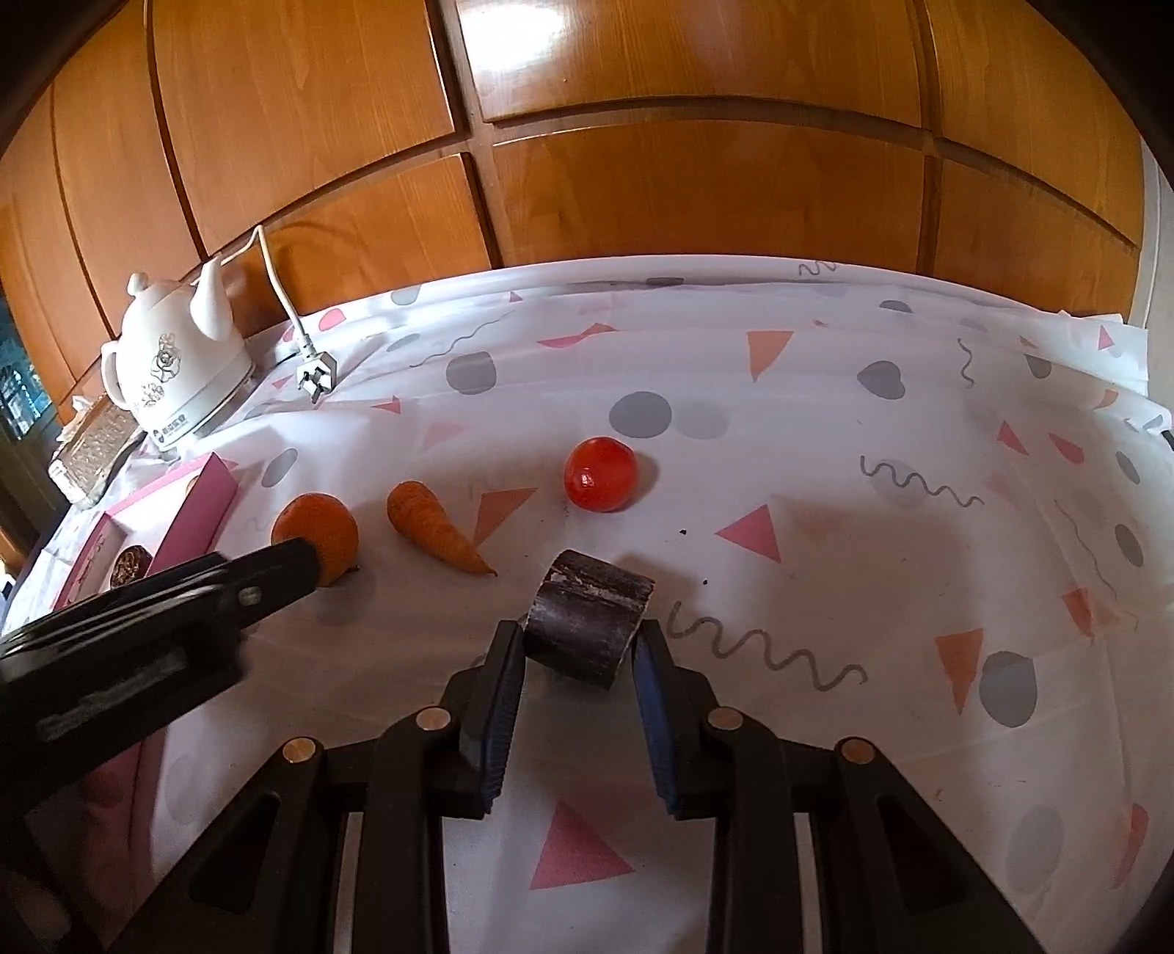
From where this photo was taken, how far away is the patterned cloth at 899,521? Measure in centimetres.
15.0 cm
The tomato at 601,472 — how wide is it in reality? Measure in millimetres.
28 mm
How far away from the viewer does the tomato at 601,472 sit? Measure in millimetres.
168 mm
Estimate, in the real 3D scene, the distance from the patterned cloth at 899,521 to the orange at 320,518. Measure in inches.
9.0 in
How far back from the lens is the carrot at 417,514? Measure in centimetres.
17.1 cm
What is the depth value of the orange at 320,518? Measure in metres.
0.152 m
